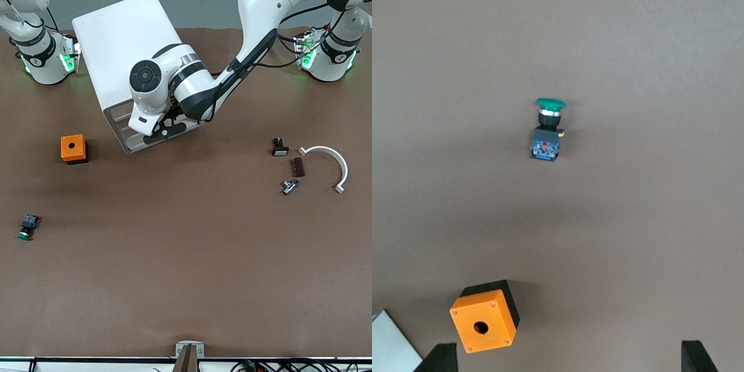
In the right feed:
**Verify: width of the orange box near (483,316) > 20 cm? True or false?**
False.

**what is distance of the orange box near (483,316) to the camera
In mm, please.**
547

